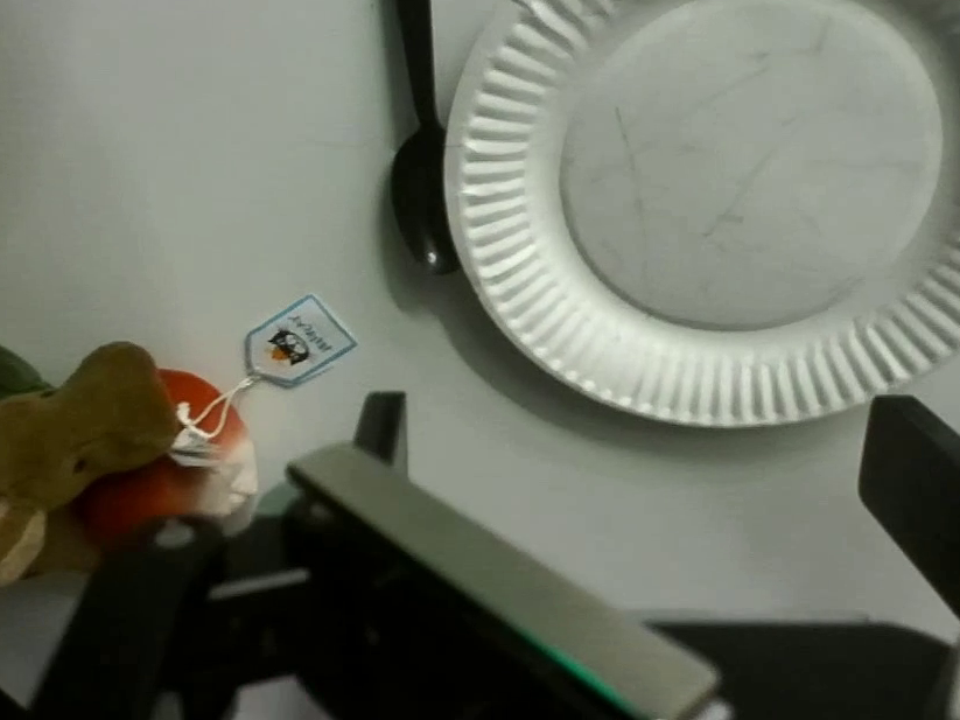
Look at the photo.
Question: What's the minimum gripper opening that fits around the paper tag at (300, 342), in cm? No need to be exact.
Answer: 3 centimeters

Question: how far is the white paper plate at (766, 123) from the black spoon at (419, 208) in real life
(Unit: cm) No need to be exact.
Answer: 13 centimeters

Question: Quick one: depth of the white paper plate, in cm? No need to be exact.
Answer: 32 centimeters

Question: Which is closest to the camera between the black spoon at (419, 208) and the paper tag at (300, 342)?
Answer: the black spoon

